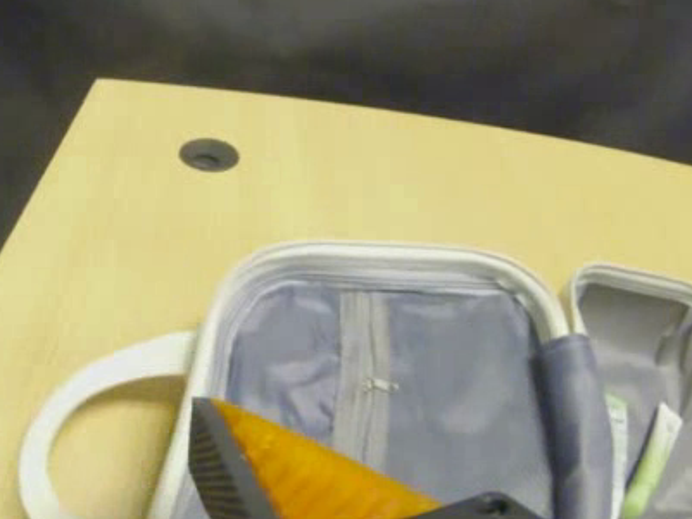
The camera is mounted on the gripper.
Pick the nearer of the pale wooden bench at <94, 240> and the open white hard-shell suitcase at <361, 378>. Answer: the open white hard-shell suitcase
Pick the nearer of point <344, 442> and point <221, 26>. Answer: point <344, 442>
Pick the nearer of point <26, 92> and point <88, 312>. Answer: point <88, 312>
Pick the nearer of point <263, 43> and point <52, 343>. Answer: point <52, 343>
Compute the norm of the vector from the open white hard-shell suitcase at <361, 378> to the pale wooden bench at <94, 240>. No need to be exact. Say it as you would aloud. Answer: twenty-six centimetres
Depth estimate for point <478, 157>, please. No need to be exact. Say it as you would aloud. Answer: seventy-two centimetres
